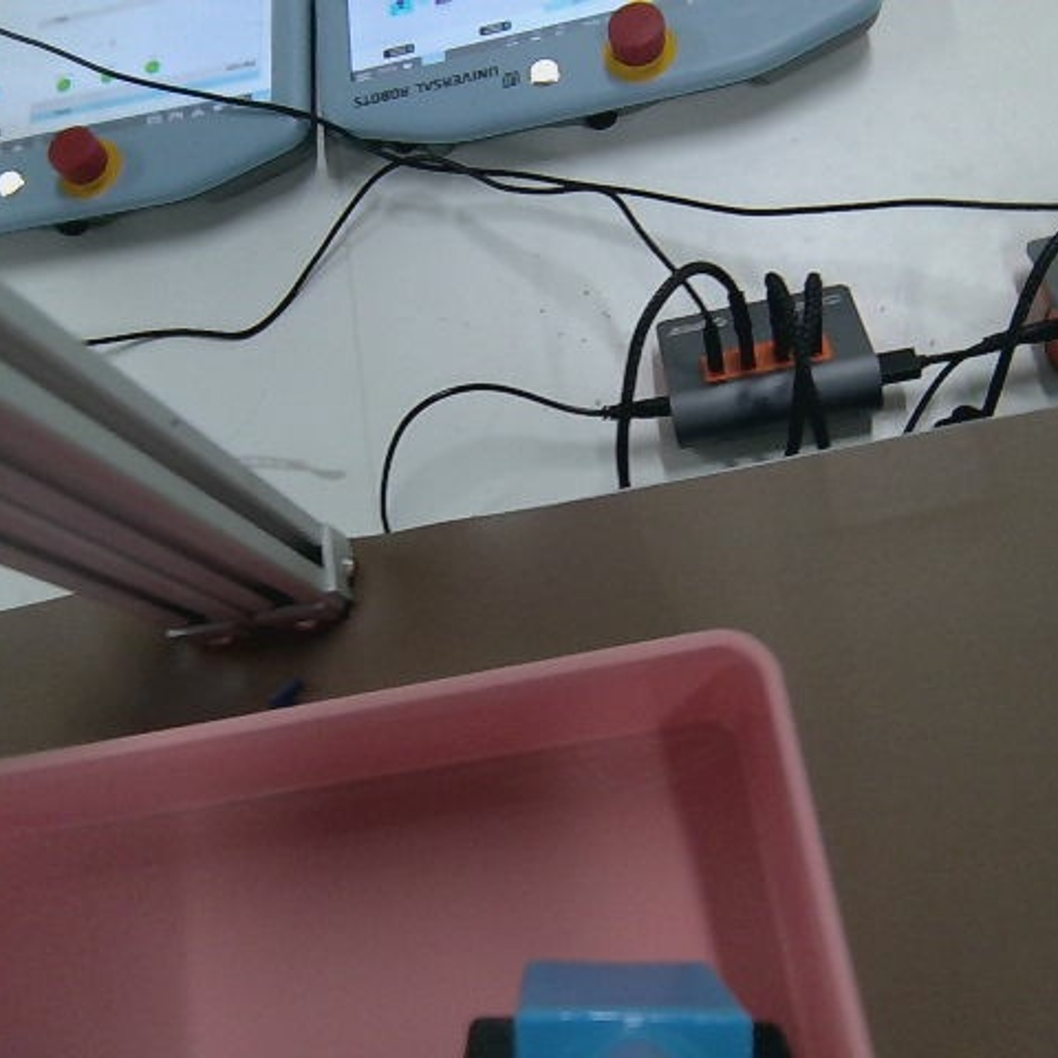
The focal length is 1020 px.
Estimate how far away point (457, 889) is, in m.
0.349
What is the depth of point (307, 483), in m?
0.530
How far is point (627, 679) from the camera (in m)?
0.278
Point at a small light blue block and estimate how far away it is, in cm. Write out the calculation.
Position in the image: (580, 1008)
Endpoints: (519, 1009), (743, 1009)
Apparent span = 743 − 519 = 224 px
Real span ≈ 3.3 cm
Depth = focal length × real span ÷ apparent span = 1020 × 3.3 ÷ 224 = 15.0 cm
